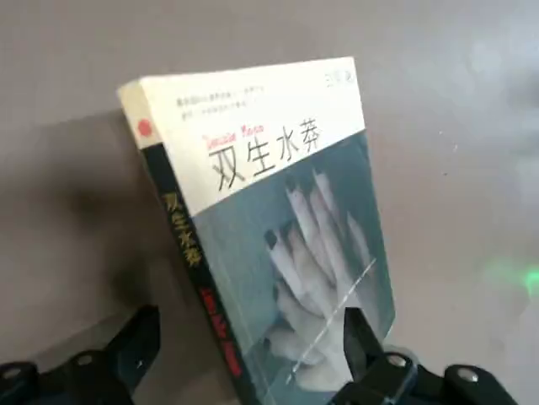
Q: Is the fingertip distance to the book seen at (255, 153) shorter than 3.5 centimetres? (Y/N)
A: N
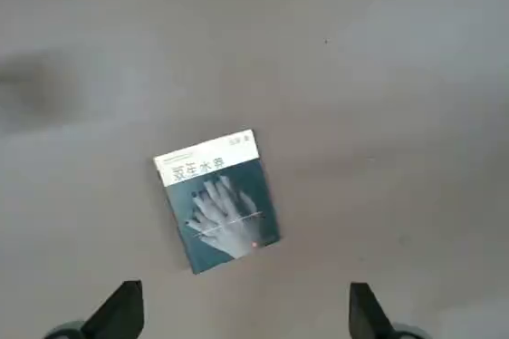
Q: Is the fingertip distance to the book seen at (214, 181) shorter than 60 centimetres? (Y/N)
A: Y
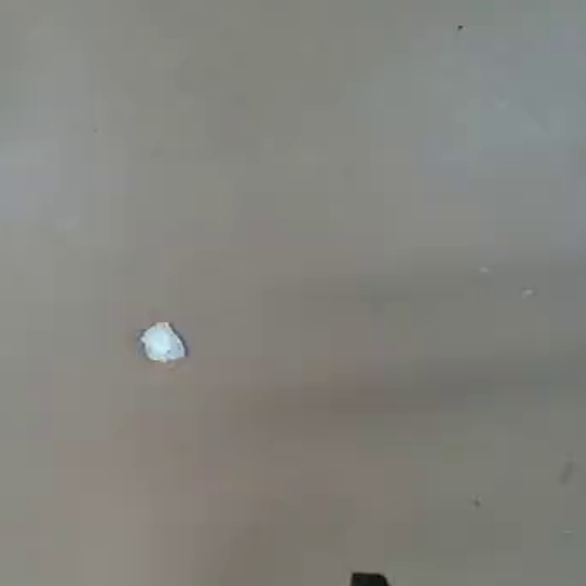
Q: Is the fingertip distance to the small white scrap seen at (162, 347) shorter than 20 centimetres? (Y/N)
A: N
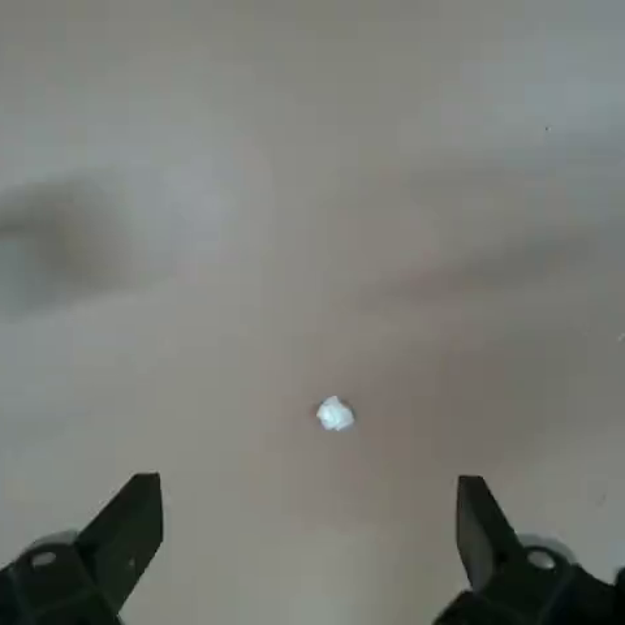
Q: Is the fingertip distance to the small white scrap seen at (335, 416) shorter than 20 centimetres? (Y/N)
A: N
